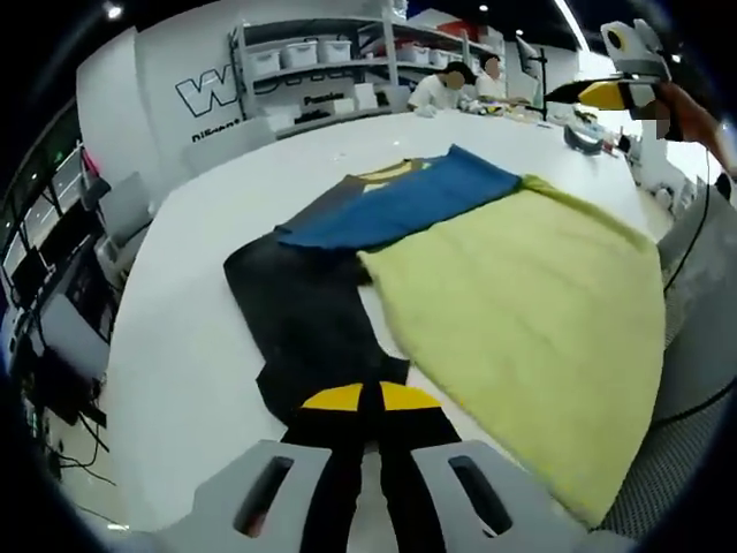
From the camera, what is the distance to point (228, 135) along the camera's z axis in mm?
809

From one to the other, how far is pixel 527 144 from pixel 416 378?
73.1 centimetres

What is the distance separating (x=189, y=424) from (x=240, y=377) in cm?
5.6

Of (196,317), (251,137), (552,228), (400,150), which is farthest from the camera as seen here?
(251,137)

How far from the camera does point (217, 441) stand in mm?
99

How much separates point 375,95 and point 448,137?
2187 mm

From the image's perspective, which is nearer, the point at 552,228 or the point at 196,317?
the point at 196,317

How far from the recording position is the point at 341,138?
2.130ft

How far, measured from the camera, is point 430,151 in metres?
0.446

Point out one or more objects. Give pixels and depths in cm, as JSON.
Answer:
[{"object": "white table", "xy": [197, 334], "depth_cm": 16.1}, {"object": "dark sleeve", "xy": [301, 322], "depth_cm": 15.1}]

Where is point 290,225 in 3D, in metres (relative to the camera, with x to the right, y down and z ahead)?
(-0.093, -0.057, 0.258)

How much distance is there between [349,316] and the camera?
0.158 m

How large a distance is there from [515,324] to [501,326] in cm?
1.1

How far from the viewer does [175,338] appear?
15.9 centimetres

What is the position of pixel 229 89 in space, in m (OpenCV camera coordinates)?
(-1.435, -1.859, 1.564)

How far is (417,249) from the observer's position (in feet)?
0.665

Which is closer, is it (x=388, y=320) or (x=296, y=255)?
(x=388, y=320)

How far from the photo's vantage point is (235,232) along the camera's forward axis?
0.281m
